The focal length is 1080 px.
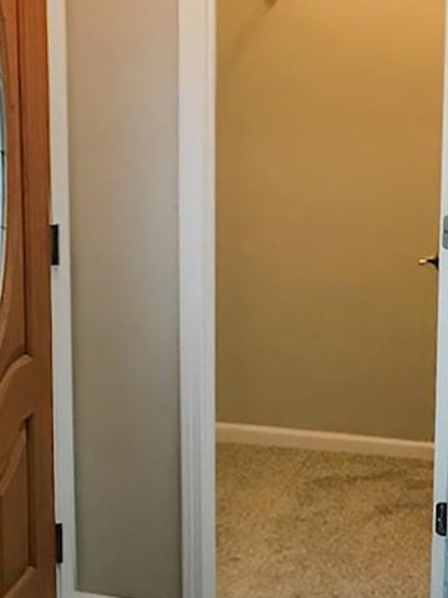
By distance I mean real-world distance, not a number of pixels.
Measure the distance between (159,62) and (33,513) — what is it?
122 cm

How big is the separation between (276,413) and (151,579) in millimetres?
1518

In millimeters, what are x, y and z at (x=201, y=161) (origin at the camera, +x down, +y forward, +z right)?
(-360, 2817, -60)

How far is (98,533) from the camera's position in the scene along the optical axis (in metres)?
3.06

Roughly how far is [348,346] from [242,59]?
3.98ft

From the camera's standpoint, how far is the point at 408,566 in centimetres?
347

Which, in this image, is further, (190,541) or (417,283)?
(417,283)

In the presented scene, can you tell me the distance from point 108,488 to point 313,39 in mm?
2024

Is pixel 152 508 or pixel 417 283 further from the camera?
pixel 417 283

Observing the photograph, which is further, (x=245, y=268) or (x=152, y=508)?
(x=245, y=268)

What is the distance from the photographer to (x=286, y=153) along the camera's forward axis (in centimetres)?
429

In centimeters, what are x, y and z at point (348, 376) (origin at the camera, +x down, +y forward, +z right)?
(30, 437, 49)

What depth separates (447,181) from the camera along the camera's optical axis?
2818 mm

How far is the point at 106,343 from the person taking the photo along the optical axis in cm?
297

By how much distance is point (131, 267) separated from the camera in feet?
9.57

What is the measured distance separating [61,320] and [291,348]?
1.67 m

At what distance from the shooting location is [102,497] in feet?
9.97

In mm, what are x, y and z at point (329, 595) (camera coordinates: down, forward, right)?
(873, 3275, 307)

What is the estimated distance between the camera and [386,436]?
4.38 metres

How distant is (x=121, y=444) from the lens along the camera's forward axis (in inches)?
118

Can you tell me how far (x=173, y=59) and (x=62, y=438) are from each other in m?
1.06
